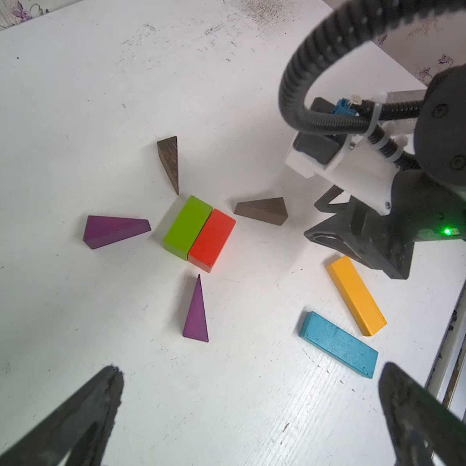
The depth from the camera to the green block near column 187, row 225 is 28.8 cm.
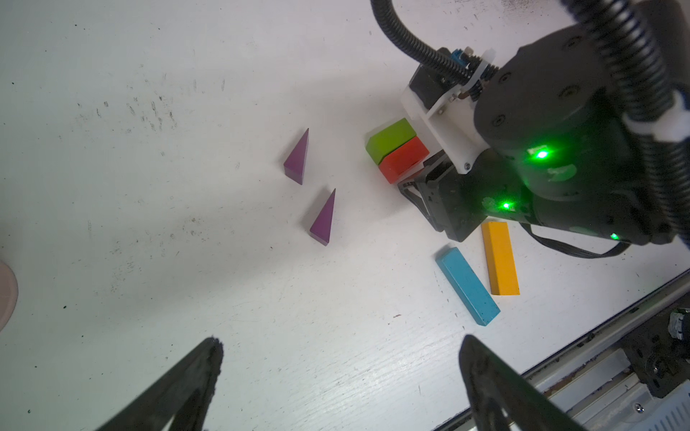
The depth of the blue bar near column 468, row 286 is 30.1 cm.
